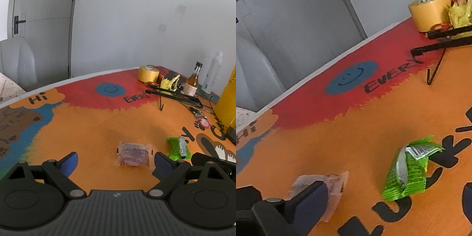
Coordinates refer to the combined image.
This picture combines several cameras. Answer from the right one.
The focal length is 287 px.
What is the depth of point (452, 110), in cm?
28.6
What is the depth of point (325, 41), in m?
1.925
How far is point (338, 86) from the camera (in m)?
0.448
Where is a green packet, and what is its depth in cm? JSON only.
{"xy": [410, 173], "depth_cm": 20.6}
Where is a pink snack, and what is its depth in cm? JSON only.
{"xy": [336, 190], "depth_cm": 25.3}
